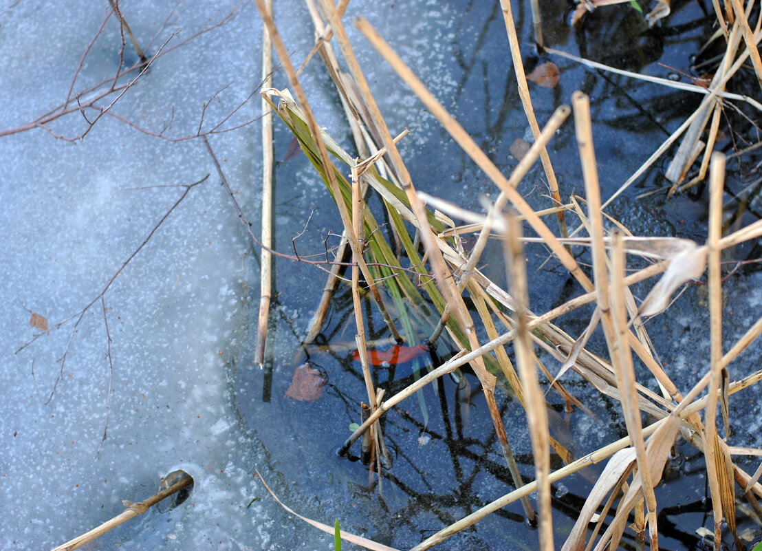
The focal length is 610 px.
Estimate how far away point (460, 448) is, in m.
0.714
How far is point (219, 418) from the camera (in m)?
0.730
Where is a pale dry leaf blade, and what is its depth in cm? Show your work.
Location: (578, 346)
Opposite edges: (549, 389), (600, 309)
Apparent span = sqrt((600 - 549)**2 + (389 - 309)**2) = 95 px
Real span ~ 8.0 cm
Depth = focal length * real span / apparent span = 610 * 8.0 / 95 = 51.4 cm
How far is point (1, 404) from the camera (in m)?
0.768
